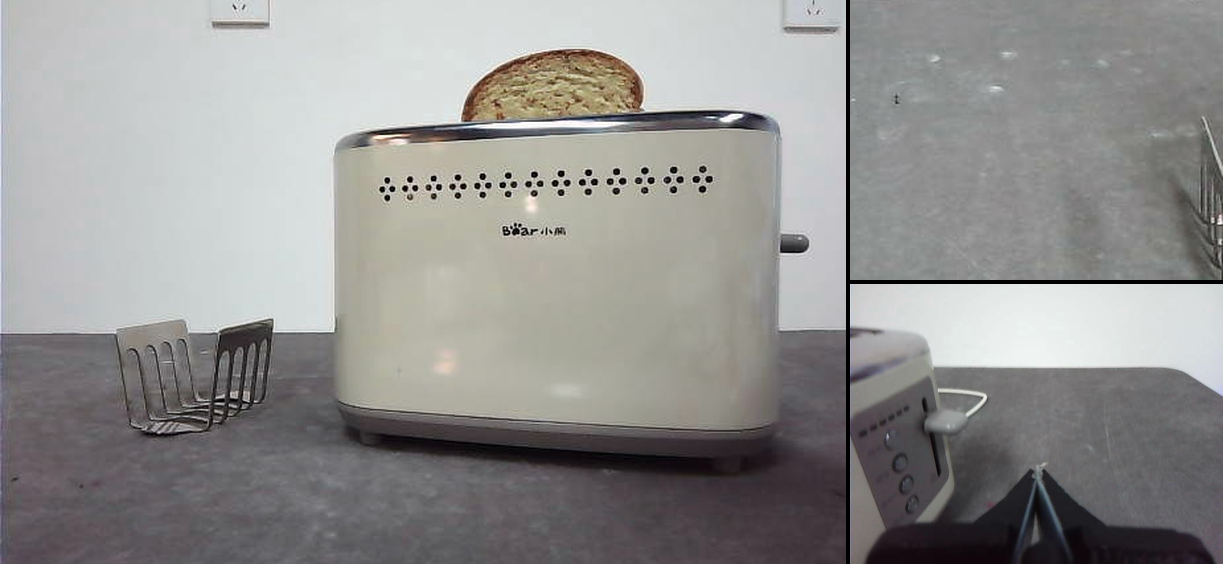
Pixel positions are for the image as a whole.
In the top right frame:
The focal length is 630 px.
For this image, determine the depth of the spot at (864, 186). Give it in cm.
36.7 cm.

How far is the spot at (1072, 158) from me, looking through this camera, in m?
0.399 m.

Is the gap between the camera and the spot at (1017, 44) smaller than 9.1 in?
No.

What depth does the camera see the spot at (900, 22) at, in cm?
62.2 cm.

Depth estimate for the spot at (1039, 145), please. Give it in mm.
415 mm.

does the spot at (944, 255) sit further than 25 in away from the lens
No.

